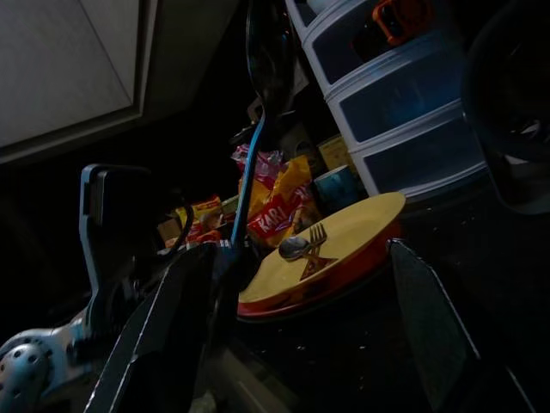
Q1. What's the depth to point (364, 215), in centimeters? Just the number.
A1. 45.9

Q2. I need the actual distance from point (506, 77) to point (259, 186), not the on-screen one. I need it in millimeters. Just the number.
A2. 425

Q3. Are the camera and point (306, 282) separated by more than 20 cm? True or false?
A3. true

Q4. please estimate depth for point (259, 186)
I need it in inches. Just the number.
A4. 26.3

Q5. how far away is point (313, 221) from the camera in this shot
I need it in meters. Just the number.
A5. 0.652

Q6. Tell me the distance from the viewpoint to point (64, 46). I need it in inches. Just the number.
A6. 37.5

